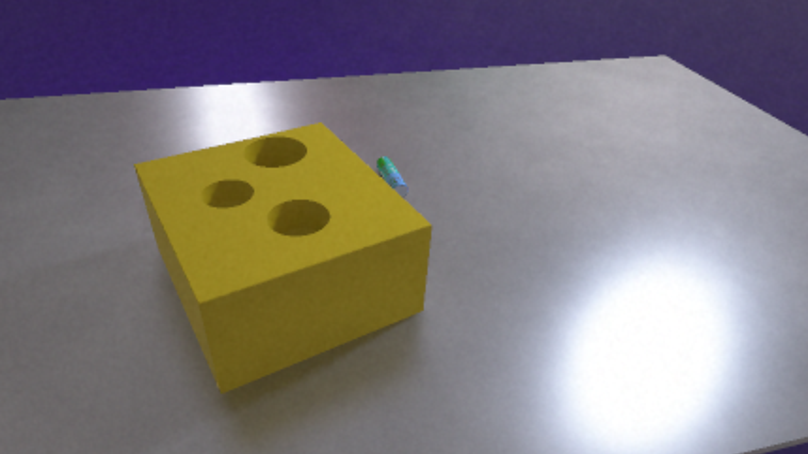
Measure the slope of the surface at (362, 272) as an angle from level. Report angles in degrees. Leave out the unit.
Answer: 90
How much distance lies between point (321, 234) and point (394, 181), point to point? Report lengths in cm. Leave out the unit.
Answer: 17.1
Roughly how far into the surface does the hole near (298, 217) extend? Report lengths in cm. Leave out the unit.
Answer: 2.2
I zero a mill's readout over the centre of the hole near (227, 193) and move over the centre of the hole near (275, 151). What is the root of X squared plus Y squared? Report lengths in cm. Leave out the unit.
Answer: 5.9
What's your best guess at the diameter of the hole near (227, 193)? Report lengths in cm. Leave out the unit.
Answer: 3.3
